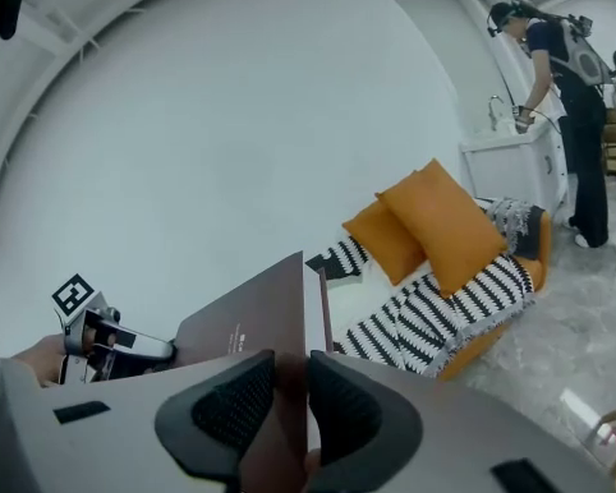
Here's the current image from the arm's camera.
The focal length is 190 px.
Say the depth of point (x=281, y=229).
1021 millimeters
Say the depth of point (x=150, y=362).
176 millimeters
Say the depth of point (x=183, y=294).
969 millimeters
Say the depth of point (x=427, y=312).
697 millimeters
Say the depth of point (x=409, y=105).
1029 millimeters
